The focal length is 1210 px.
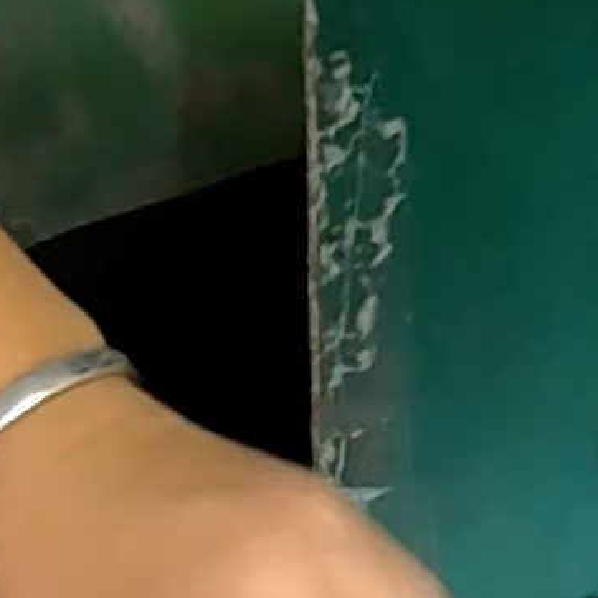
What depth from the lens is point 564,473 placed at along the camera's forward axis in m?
0.298

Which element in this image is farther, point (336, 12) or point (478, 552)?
point (336, 12)

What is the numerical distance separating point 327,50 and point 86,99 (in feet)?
2.683

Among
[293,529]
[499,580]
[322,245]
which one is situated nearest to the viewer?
[293,529]

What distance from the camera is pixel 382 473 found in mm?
300

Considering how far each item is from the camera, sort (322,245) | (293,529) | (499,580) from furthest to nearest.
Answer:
1. (322,245)
2. (499,580)
3. (293,529)

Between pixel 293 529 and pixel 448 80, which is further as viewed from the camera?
pixel 448 80

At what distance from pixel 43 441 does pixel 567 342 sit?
137 mm

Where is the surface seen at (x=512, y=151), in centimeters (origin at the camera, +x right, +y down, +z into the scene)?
(5.8, -3.9, 32.7)

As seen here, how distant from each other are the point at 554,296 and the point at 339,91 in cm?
8.1

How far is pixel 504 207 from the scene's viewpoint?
32.0 cm

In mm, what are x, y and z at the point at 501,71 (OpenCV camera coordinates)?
(55, -62, 334)

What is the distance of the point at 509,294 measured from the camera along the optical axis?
0.313m

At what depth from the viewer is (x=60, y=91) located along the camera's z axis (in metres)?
1.122

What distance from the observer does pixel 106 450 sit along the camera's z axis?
0.799ft

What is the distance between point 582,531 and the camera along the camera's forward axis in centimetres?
29.3

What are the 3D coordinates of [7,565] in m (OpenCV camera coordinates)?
(-0.057, 0.053, 0.237)

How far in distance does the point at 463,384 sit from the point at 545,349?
2.3 centimetres

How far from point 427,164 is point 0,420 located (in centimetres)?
13.8

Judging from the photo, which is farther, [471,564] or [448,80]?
[448,80]

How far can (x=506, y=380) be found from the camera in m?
0.307

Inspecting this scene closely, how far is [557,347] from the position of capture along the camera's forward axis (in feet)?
1.009

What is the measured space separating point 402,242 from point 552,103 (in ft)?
0.189
